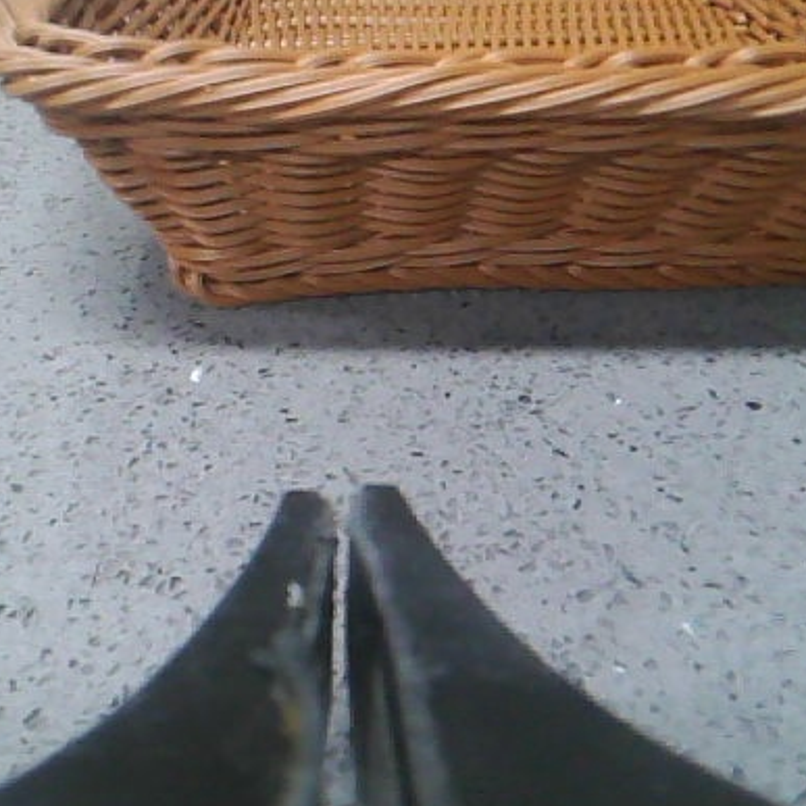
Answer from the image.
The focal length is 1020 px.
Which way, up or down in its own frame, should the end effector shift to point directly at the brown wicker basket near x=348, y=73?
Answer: Up
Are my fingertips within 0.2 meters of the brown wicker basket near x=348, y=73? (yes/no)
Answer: Yes
